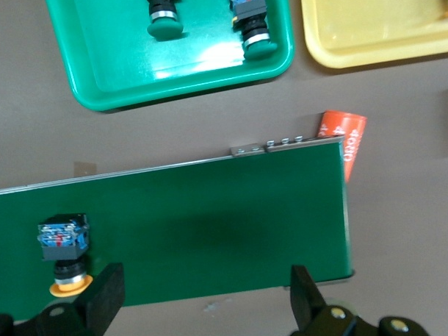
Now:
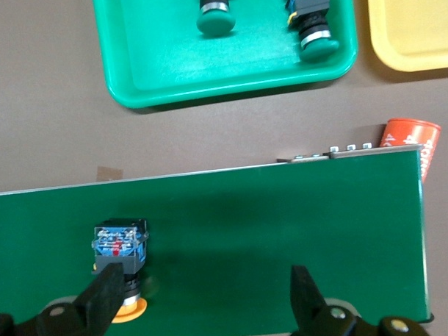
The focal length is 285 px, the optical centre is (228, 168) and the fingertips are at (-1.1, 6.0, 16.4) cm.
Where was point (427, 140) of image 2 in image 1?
[353, 130]
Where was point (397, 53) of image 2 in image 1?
[329, 51]
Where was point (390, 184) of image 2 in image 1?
[316, 172]
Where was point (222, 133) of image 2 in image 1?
[181, 127]
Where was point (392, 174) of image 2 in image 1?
[318, 163]
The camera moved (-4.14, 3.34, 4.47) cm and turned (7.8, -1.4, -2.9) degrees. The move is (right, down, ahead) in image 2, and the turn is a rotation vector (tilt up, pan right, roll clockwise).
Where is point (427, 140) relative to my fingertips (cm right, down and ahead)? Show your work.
In image 1: (353, 130)
Lens distortion: small
Corrected for the turn = (353, 130) rotated by (-7.8, 1.4, 2.9) degrees = (361, 175)
Disparity in x = 361 − 427 = -66 px
Pixels from centre = 361 − 228 = 133 px
Depth = (focal length × move right − pixels from centre × move ahead) ÷ disparity = (285 × (-4.14) − 133 × 4.47) ÷ (-66) = (-1179.9 − 594.51) ÷ (-66) = -1774.41 ÷ (-66) = 26.9 cm
Right of the camera ≈ 19.0 cm
Down from the camera ≈ -2.7 cm
From the fingertips = (right, down, depth) − fingertips = (19.0, -2.7, 26.9) − (-1.1, 6.0, 16.4) = (20.1, -8.7, 10.5) cm
Would the fingertips close on that exact spot? no
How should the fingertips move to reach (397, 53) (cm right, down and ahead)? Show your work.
In image 1: (329, 51)
Lens distortion: small
Corrected for the turn = (329, 51) rotated by (-7.8, 1.4, 2.9) degrees = (337, 98)
Disparity in x = 337 − 397 = -60 px
Pixels from centre = 337 − 228 = 109 px
Depth = (focal length × move right − pixels from centre × move ahead) ÷ disparity = (285 × (-4.14) − 109 × 4.47) ÷ (-60) = (-1179.9 − 487.23) ÷ (-60) = -1667.13 ÷ (-60) = 27.8 cm
Right of the camera ≈ 16.7 cm
Down from the camera ≈ -11.4 cm
From the fingertips = (right, down, depth) − fingertips = (16.7, -11.4, 27.8) − (-1.1, 6.0, 16.4) = (17.8, -17.4, 11.4) cm
Would the fingertips close on that exact spot? no
